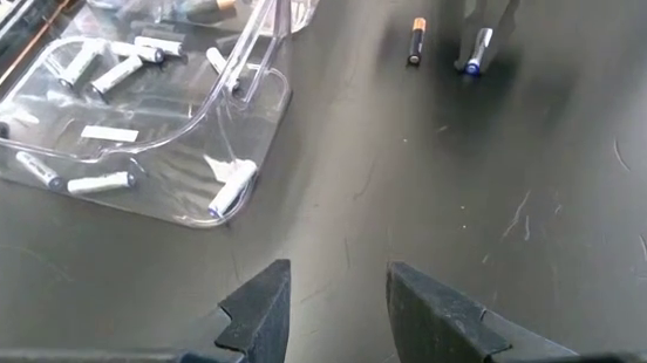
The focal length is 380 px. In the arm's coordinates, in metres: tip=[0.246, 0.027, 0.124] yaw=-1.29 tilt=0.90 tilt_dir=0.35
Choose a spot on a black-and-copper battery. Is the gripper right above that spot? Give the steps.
Black-and-copper battery: at (420, 24)
Spot straight below the gripper: (341, 361)
Gap right in the picture ≈ 0.079 m
Gap up in the picture ≈ 0.263 m
Picture right, in the arm's axes = (cos(yaw), sin(yaw)) = (cos(-1.29), sin(-1.29)) = (0.277, -0.961)
Picture up, in the arm's axes = (-sin(yaw), cos(yaw)) = (0.961, 0.277)
Move = gap right × picture right + gap up × picture up = 0.079 × (0.277, -0.961) + 0.263 × (0.961, 0.277) = (0.275, -0.003) m
New position = tip + move = (0.246, 0.027) + (0.275, -0.003) = (0.521, 0.024) m
Length of the move = √(0.275² + (-0.003)²) = 0.275 m
Lined up (within 0.02 m)? 0.275 ≥ 0.02, so no
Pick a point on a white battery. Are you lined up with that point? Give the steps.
White battery: at (130, 64)
Spot straight below the gripper: (341, 361)
Gap right in the picture ≈ -0.163 m
Gap up in the picture ≈ 0.228 m
Picture right, in the arm's axes = (cos(yaw), sin(yaw)) = (cos(-1.29), sin(-1.29)) = (0.277, -0.961)
Picture up, in the arm's axes = (-sin(yaw), cos(yaw)) = (0.961, 0.277)
Move = gap right × picture right + gap up × picture up = -0.163 × (0.277, -0.961) + 0.228 × (0.961, 0.277) = (0.174, 0.220) m
New position = tip + move = (0.246, 0.027) + (0.174, 0.220) = (0.420, 0.247) m
Length of the move = √(0.174² + 0.220²) = 0.280 m
Lined up (within 0.02 m)? 0.280 ≥ 0.02, so no
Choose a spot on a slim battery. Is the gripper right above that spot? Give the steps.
Slim battery: at (36, 168)
Spot straight below the gripper: (341, 361)
Gap right in the picture ≈ -0.214 m
Gap up in the picture ≈ 0.130 m
Picture right, in the arm's axes = (cos(yaw), sin(yaw)) = (cos(-1.29), sin(-1.29)) = (0.277, -0.961)
Picture up, in the arm's axes = (-sin(yaw), cos(yaw)) = (0.961, 0.277)
Move = gap right × picture right + gap up × picture up = -0.214 × (0.277, -0.961) + 0.130 × (0.961, 0.277) = (0.066, 0.242) m
New position = tip + move = (0.246, 0.027) + (0.066, 0.242) = (0.312, 0.269) m
Length of the move = √(0.066² + 0.242²) = 0.251 m
Lined up (within 0.02 m)? 0.251 ≥ 0.02, so no
